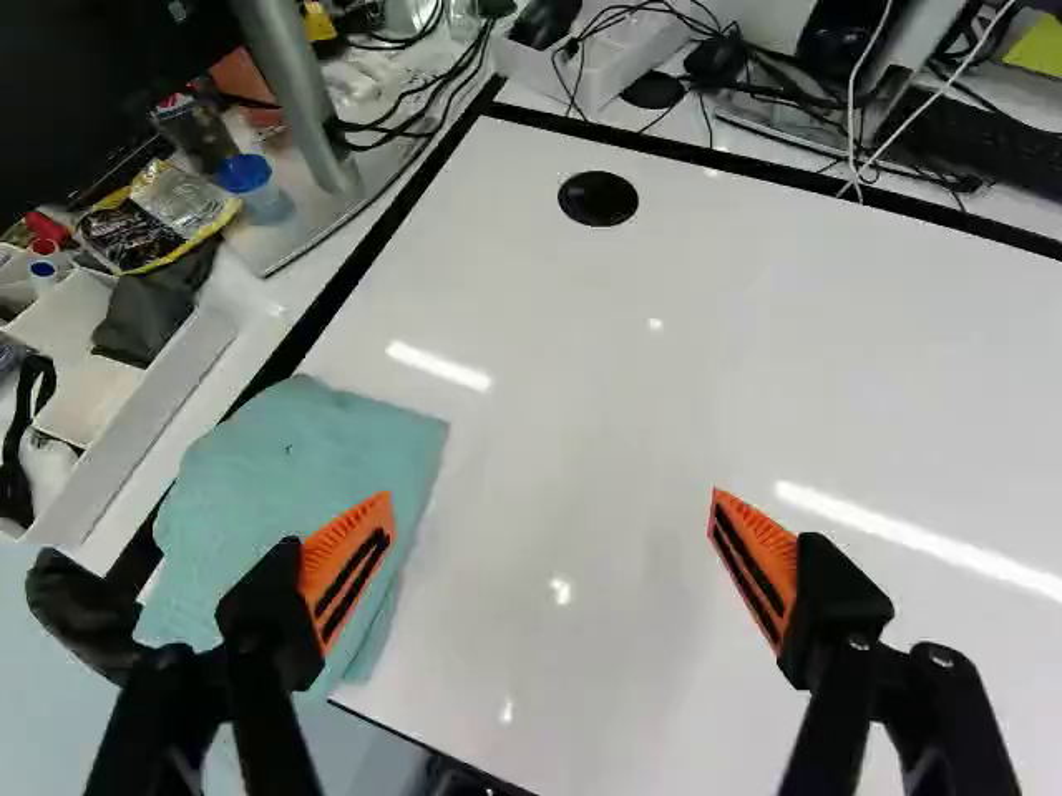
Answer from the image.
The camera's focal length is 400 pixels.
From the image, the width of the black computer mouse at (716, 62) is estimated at 2.4in.
